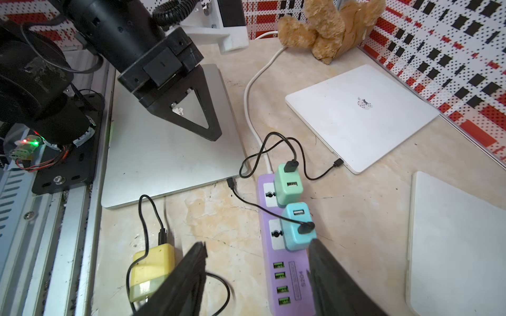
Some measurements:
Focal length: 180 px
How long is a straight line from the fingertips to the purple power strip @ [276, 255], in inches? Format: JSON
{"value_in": 5.3}
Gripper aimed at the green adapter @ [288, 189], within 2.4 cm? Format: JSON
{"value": false}
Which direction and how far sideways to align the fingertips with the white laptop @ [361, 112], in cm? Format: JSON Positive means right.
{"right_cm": 23.3}
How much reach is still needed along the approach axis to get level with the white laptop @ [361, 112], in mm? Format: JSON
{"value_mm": 331}
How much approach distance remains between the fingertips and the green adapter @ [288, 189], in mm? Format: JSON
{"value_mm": 108}
